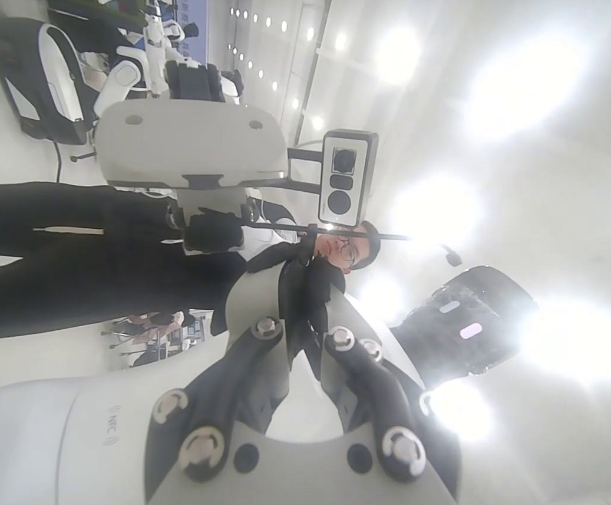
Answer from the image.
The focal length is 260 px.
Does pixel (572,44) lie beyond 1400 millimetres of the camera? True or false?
true
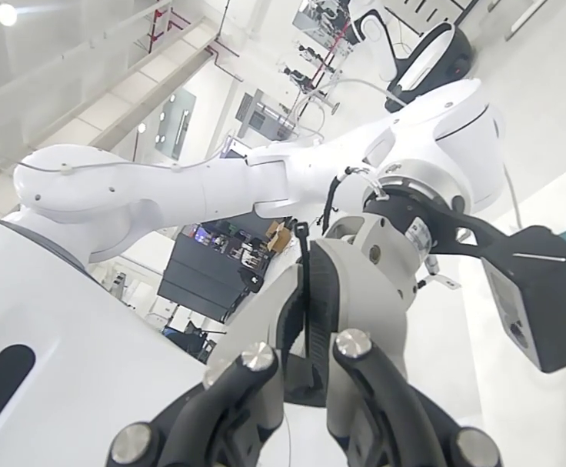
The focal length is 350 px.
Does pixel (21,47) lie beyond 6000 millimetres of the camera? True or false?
false
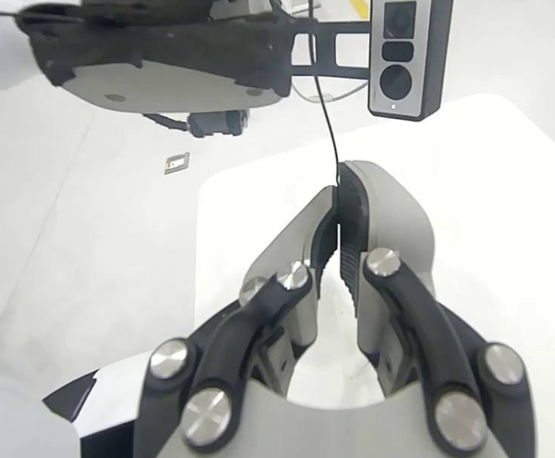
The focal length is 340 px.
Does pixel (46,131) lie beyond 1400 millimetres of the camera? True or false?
true
